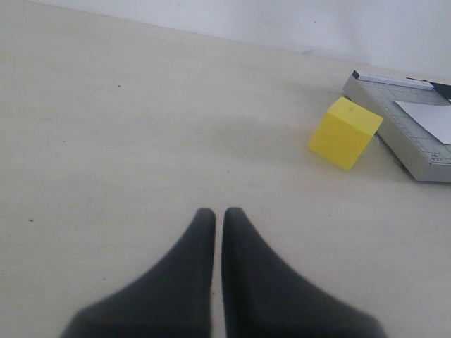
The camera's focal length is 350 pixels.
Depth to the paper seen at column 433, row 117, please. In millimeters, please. 540 millimeters
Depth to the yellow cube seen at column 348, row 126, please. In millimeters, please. 410 millimeters
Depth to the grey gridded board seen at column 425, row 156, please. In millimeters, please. 447 millimeters
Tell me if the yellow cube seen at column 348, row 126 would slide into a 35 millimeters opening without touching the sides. No
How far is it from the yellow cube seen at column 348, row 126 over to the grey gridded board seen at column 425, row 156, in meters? 0.122 meters
